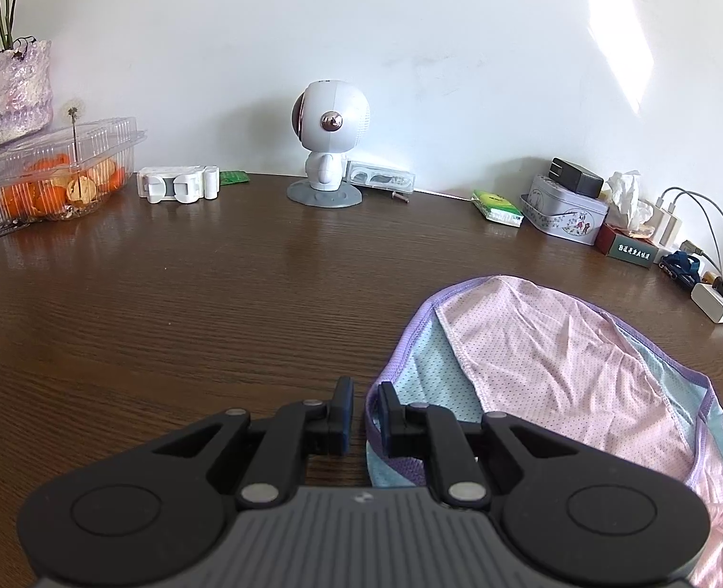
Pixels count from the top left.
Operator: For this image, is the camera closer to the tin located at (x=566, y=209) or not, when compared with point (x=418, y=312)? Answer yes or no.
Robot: No.
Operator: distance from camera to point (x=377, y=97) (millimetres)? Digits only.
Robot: 401
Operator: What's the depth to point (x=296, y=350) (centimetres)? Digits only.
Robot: 19.8
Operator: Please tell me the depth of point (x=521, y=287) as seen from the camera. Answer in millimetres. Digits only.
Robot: 278
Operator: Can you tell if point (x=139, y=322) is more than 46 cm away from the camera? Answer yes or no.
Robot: No.
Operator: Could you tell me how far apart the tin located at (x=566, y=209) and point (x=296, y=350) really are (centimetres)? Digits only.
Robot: 38.9
